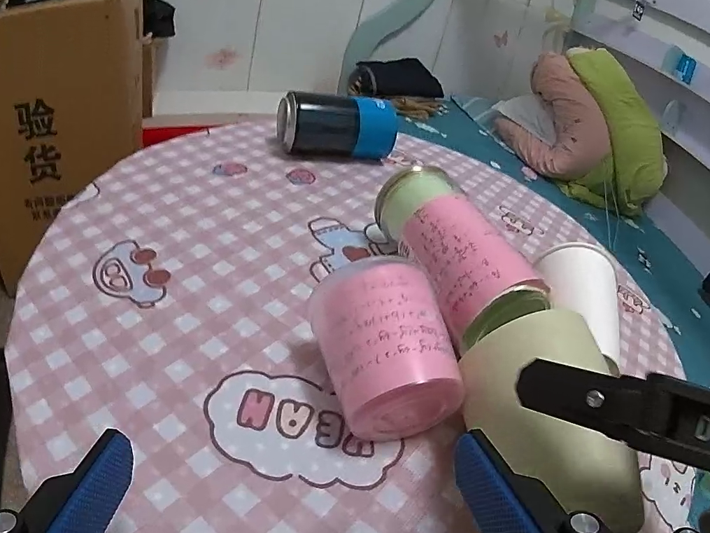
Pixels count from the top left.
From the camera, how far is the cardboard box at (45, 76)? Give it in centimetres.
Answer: Roughly 72.8 centimetres
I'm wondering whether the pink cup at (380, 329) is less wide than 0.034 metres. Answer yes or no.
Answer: No
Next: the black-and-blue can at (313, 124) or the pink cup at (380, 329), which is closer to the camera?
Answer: The pink cup
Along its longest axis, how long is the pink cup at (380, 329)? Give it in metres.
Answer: Roughly 0.087 metres
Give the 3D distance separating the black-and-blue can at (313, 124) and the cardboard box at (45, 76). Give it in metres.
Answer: Roughly 0.751 metres
